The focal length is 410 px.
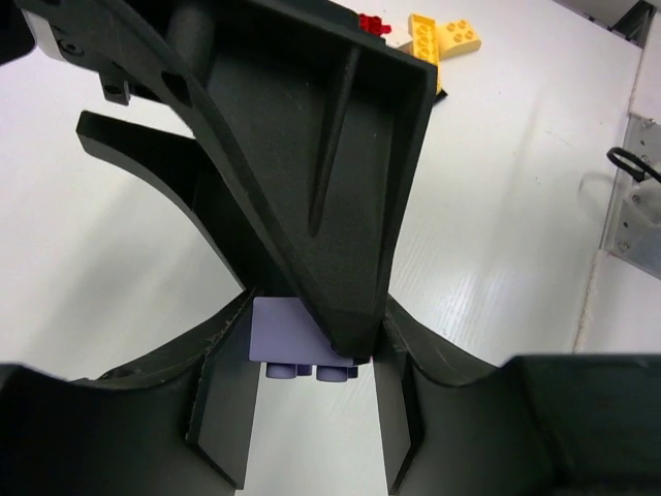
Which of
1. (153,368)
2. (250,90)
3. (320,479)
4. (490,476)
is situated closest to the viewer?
(490,476)

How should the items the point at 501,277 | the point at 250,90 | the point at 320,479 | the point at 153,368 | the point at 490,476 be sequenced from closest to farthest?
the point at 490,476, the point at 153,368, the point at 250,90, the point at 320,479, the point at 501,277

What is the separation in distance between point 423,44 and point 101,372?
44.6cm

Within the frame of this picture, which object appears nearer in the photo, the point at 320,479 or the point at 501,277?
the point at 320,479

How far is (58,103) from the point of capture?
1.208 ft

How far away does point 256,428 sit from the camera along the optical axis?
1.029 feet

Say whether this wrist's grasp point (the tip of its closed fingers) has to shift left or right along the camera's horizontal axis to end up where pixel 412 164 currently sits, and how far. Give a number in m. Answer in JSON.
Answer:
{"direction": "right", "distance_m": 0.028}

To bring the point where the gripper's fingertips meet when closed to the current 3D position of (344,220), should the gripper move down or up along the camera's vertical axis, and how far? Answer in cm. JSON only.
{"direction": "up", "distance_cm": 2.6}

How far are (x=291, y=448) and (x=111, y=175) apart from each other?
27.9 cm

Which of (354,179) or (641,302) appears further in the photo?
(641,302)

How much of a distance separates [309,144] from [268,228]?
0.025 metres

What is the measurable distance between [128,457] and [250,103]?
3.16 inches

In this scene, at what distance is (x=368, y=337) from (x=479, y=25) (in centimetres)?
52.5

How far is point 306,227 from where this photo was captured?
104mm

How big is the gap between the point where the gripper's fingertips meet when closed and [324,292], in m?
0.047

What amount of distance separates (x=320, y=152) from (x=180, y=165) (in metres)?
0.078

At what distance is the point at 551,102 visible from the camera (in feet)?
1.581

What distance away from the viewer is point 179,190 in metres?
0.156

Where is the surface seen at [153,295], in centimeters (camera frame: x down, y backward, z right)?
(3.8, -33.0, -14.9)

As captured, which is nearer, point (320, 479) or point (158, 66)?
point (158, 66)

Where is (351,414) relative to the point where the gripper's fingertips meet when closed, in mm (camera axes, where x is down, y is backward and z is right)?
(117, -180, 21)

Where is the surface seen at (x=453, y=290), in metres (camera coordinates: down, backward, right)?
(0.040, -0.381, 0.112)

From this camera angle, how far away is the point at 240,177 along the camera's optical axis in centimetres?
9.6

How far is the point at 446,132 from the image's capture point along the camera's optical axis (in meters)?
0.438

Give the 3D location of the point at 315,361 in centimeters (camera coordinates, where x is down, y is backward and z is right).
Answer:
(3.3, -11.9, -0.6)

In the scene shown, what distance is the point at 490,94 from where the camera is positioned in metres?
0.468

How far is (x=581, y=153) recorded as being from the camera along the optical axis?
0.466 meters
